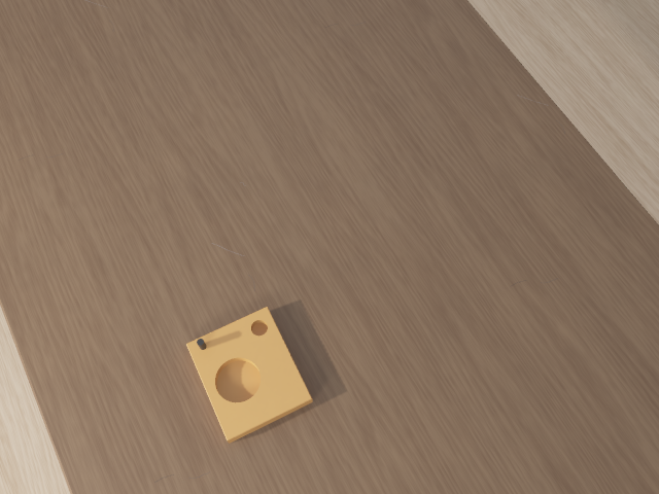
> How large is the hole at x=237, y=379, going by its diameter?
3.4 centimeters
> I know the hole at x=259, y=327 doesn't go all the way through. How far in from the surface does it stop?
0.7 centimeters
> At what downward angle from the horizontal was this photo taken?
65°
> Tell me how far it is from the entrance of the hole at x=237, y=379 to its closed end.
0.8 centimeters
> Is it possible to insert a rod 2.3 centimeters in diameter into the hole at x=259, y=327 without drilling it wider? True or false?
False
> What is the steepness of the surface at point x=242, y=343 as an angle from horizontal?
0°
